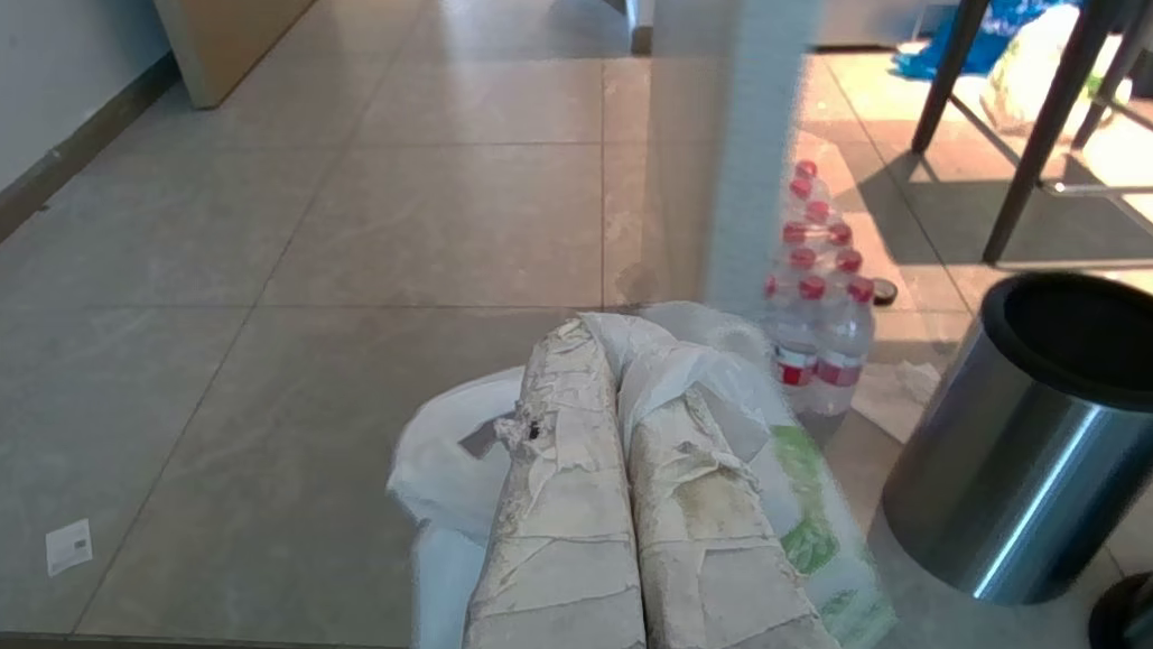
Operator: what depth is the steel bin at
In centimeters, please. Leave out the unit.
Robot: 67.4
Operator: Teleop here, how wide is the steel bin so I can set the jaws, in centimeters? Leave out the unit.
Robot: 21.4
Operator: Checking: how far is the stool from the steel bin, in centimeters? Leave out the unit.
Robot: 70.4
Operator: Estimate depth: the stool. In centimeters, please. Leave out the unit.
Robot: 109.3
Operator: Looking at this picture, how long is the steel bin, in centimeters? Leave out the unit.
Robot: 37.3
